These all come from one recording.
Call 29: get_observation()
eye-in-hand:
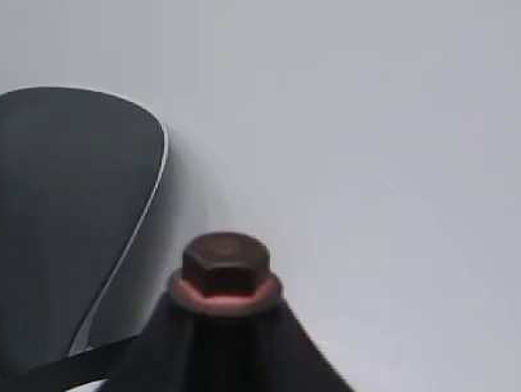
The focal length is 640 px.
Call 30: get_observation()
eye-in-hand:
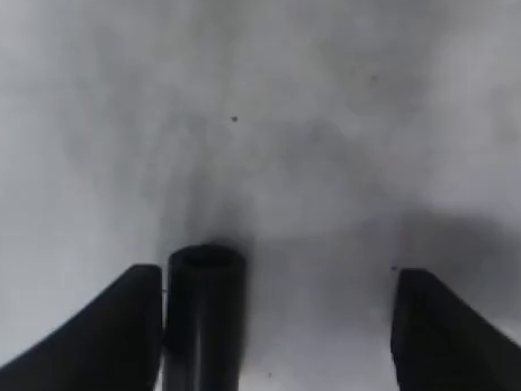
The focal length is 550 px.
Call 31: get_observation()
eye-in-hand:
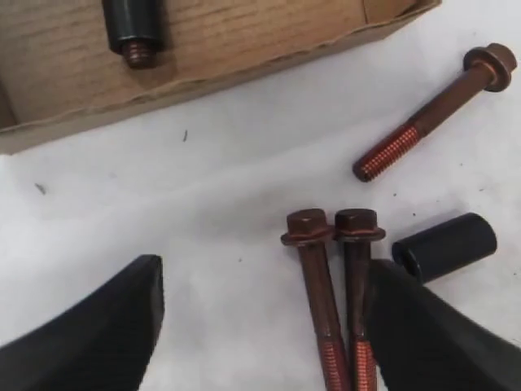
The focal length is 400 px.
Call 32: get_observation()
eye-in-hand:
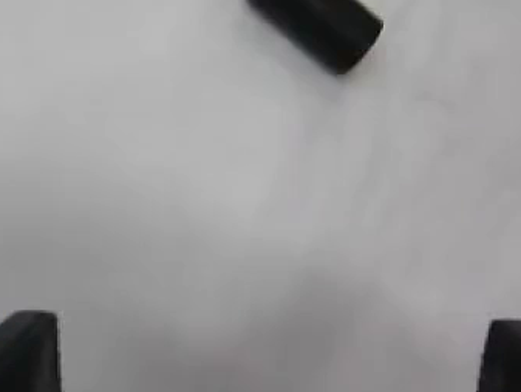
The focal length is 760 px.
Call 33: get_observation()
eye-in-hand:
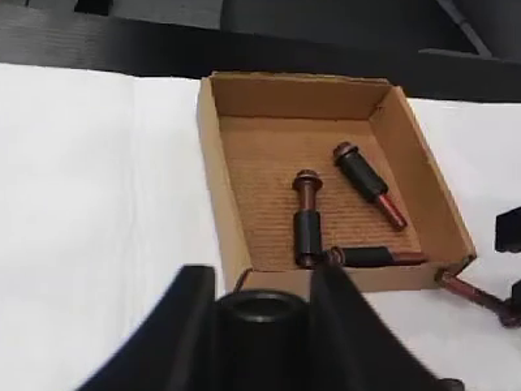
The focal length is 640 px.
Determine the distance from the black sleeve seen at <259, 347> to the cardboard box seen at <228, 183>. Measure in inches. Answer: The real-world distance between the black sleeve seen at <259, 347> and the cardboard box seen at <228, 183> is approximately 11.1 in.
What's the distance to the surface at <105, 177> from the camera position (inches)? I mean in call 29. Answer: Relative to the camera, the surface at <105, 177> sits at a depth of 39.4 in.
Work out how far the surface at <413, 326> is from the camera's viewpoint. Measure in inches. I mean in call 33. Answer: From where the picture was taken, the surface at <413, 326> is about 16.2 in away.
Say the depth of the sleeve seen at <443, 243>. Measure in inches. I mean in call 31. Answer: The distance between the lens and the sleeve seen at <443, 243> is 5.8 in.
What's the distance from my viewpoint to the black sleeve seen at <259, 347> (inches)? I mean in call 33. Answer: The black sleeve seen at <259, 347> lies at roughly 4.1 in from the camera.
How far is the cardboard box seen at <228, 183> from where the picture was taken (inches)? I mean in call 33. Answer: From where the picture was taken, the cardboard box seen at <228, 183> is about 15.1 in away.
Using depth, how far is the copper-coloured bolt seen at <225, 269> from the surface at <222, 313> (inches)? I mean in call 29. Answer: The distance of the copper-coloured bolt seen at <225, 269> from the surface at <222, 313> is about 0.3 in.
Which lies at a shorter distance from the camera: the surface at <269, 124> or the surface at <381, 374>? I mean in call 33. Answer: Checking the surface at <269, 124> against the surface at <381, 374>, the one with less depth is the surface at <381, 374>.
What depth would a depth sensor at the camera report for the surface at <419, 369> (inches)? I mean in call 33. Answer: The camera is separated from the surface at <419, 369> by 3.3 in.
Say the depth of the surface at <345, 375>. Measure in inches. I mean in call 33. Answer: The estimated depth of the surface at <345, 375> from the camera is 3.3 in.
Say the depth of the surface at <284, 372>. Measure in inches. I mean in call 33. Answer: The depth of the surface at <284, 372> is 4.2 in.
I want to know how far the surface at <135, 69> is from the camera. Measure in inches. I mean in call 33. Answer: Along the camera's viewing axis, the surface at <135, 69> is 19.0 in out.
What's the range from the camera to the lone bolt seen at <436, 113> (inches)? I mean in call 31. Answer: The z-distance from the camera to the lone bolt seen at <436, 113> is 6.1 in.
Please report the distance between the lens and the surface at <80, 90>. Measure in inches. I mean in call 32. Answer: From the look of it, the surface at <80, 90> is 7.3 in from the camera.
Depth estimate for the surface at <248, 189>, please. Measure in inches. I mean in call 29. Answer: The z-distance from the camera to the surface at <248, 189> is 37.1 in.
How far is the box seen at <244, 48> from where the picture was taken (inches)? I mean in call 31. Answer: The depth of the box seen at <244, 48> is 5.9 in.
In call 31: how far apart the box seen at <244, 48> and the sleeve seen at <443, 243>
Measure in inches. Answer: distance from the box seen at <244, 48> to the sleeve seen at <443, 243> is roughly 4.0 in
